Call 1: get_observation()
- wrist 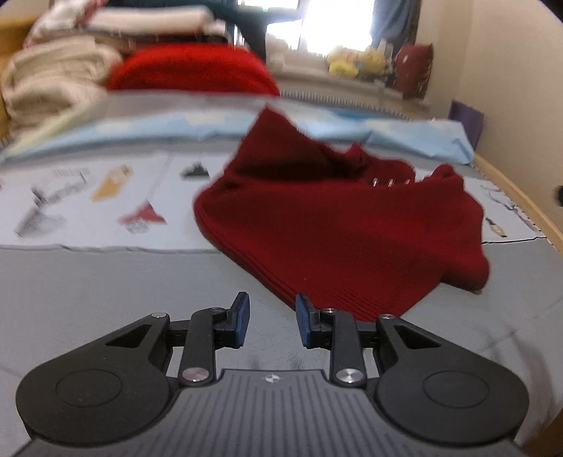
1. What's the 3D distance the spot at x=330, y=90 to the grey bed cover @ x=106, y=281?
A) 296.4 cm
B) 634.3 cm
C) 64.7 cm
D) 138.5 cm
D) 138.5 cm
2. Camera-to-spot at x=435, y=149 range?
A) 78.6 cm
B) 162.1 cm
A) 78.6 cm
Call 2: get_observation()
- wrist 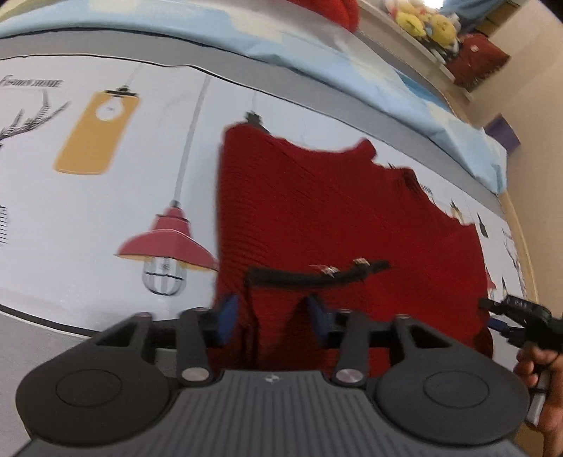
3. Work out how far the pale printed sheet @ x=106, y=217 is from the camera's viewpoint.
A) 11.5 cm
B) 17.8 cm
B) 17.8 cm
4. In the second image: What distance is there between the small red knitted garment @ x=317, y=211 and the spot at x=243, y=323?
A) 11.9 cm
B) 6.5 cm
A) 11.9 cm
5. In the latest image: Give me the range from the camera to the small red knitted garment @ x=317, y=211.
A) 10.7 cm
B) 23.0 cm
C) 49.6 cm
B) 23.0 cm
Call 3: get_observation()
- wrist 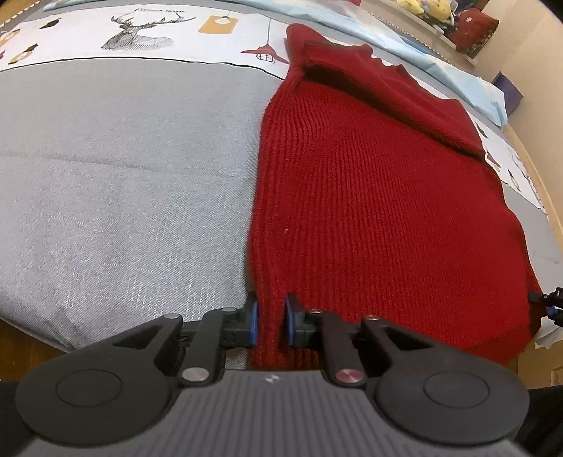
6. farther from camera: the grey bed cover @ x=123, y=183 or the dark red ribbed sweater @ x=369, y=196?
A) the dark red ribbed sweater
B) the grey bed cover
A) the dark red ribbed sweater
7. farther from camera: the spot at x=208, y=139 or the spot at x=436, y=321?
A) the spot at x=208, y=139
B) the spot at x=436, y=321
A) the spot at x=208, y=139
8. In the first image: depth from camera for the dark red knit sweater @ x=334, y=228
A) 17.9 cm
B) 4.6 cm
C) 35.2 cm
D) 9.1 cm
C) 35.2 cm
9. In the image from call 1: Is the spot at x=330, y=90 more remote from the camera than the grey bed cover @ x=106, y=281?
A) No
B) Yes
B) Yes
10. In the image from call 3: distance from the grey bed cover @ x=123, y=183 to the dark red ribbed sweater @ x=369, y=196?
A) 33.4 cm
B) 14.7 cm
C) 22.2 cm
C) 22.2 cm
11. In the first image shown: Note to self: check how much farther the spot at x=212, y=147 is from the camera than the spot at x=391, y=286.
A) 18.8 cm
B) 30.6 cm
B) 30.6 cm
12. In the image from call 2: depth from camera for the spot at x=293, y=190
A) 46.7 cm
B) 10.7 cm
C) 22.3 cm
C) 22.3 cm
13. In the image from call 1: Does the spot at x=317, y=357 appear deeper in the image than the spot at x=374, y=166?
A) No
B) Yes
A) No
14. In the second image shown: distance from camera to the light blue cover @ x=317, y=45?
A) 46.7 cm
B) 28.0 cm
A) 46.7 cm
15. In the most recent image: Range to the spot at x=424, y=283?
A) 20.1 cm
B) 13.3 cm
A) 20.1 cm
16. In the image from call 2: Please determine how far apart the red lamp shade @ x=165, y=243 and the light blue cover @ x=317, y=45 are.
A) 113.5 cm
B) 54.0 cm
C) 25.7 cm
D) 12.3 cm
B) 54.0 cm
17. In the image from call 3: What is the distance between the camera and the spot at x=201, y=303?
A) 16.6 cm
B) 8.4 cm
A) 16.6 cm
